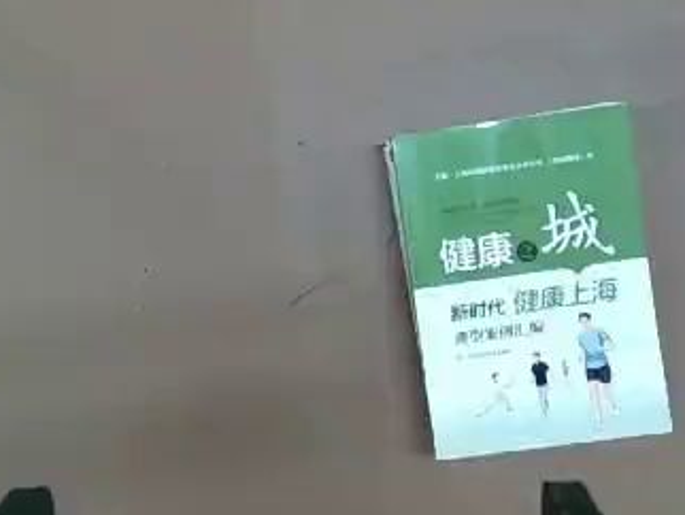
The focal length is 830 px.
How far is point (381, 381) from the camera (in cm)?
63.9
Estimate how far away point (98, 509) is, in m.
0.642
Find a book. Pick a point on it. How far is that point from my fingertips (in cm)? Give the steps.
Where the fingertips would meet: pixel (306, 488), depth: about 15.6 cm
Book: pixel (522, 207), depth: about 59.8 cm
Forward = object depth - fingertip depth = 59.8 - 15.6 = 44.2 cm
Right of the fingertips: about 13.2 cm
Down from the fingertips: about -4.9 cm
Total distance = sqrt(forward^2 + right^2 + down^2) = sqrt(44.2^2 + 13.2^2 + (-4.9)^2) = 46.4 cm
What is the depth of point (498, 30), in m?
0.639
